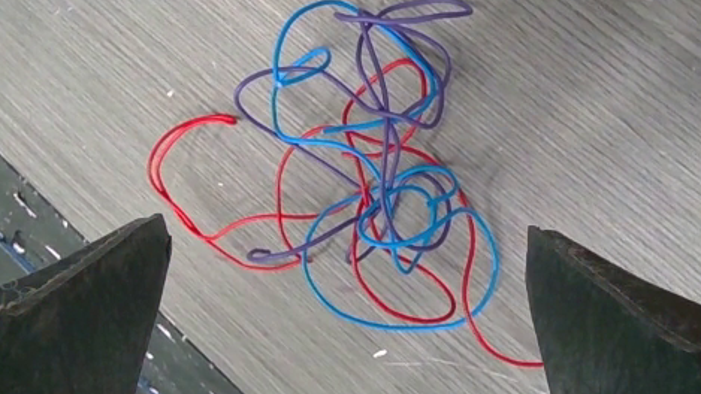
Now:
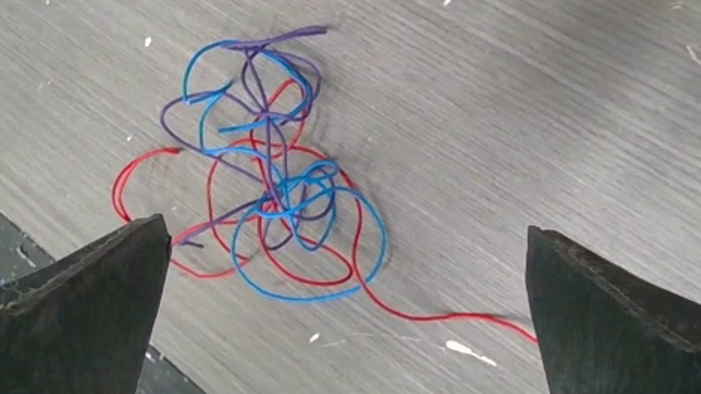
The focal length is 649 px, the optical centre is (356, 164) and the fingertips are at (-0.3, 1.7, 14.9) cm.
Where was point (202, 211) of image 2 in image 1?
[259, 195]
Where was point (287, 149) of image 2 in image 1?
[392, 149]
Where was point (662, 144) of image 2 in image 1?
out of view
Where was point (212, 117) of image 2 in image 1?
[290, 89]
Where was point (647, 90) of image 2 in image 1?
out of view
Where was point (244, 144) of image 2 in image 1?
[336, 134]
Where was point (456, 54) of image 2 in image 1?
[646, 64]
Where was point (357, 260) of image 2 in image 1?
[465, 291]
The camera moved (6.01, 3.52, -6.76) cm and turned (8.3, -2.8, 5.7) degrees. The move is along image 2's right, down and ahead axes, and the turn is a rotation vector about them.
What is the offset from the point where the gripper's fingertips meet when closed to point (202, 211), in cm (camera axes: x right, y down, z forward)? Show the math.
Match in image 1: (259, 195)
Lens distortion: small
Corrected for the turn = (259, 195) rotated by (-8.3, 2.8, -5.7) degrees = (298, 298)
Shift in x = 298 - 202 = 96 px
Pixels from centre = 298 - 356 = -58 px
Depth = (focal length × move right - pixels from centre × move ahead) / shift = (649 × 6.01 - (-58) × (-6.76)) / 96 = (3900.49 - 392.08) / 96 = 3508.41 / 96 = 36.5 cm
Right of the camera = (x - centre x) × depth / focal length = (202 - 356) × 36.5 / 649 = -8.7 cm
Down from the camera = (y - centre y) × depth / focal length = (211 - 164) × 36.5 / 649 = 2.6 cm
Offset = (right, down, depth) - fingertips = (-8.7, 2.6, 36.5) - (-0.3, 1.7, 14.9) = (-8.4, 0.9, 21.6) cm
Would closing now pinch that exact spot? no
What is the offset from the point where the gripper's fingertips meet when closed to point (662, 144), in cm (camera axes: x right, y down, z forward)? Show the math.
Match in image 1: out of view, so can't triangulate
Depth ≈ 24.6 cm
Right of the camera = (x - centre x) × depth / focal length = (662 - 356) × 24.6 / 649 = 11.6 cm
Down from the camera = (y - centre y) × depth / focal length = (144 - 164) × 24.6 / 649 = -0.8 cm
Offset = (right, down, depth) - fingertips = (11.6, -0.8, 24.6) - (-0.3, 1.7, 14.9) = (11.9, -2.5, 9.7) cm
Would closing now pinch that exact spot? no
